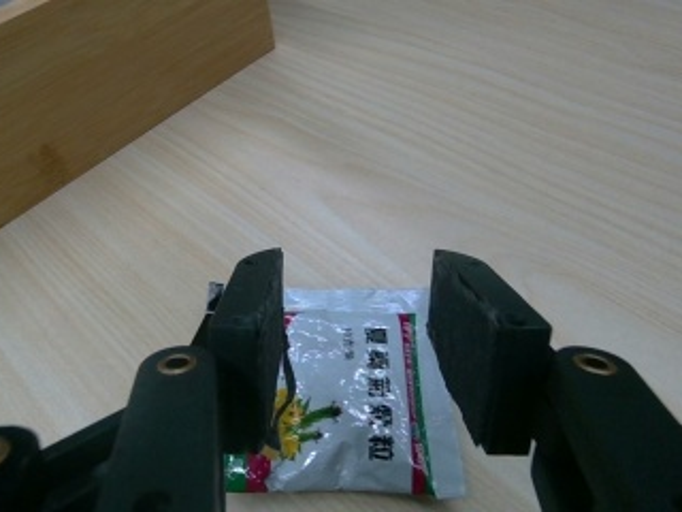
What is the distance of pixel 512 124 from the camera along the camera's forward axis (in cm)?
22.9

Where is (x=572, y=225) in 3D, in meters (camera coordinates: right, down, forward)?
(0.093, -0.013, 0.192)

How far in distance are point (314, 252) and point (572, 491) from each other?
0.137m

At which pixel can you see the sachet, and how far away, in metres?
[352, 389], 0.144 metres

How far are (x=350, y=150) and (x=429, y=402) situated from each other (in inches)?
4.97

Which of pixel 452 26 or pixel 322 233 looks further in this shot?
pixel 452 26

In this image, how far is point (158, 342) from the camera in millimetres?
168

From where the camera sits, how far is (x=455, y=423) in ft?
0.472

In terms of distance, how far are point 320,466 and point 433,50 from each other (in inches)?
9.27

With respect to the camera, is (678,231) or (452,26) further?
(452,26)

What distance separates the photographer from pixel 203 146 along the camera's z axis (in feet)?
0.758

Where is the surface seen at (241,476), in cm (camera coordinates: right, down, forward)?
(-2.8, 6.2, 12.9)

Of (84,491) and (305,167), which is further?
(305,167)

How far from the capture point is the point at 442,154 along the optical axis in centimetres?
22.0

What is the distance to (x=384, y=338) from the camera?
0.157 metres

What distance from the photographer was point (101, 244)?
196 millimetres

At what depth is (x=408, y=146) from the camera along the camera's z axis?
8.83 inches

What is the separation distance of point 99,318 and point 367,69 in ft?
0.627
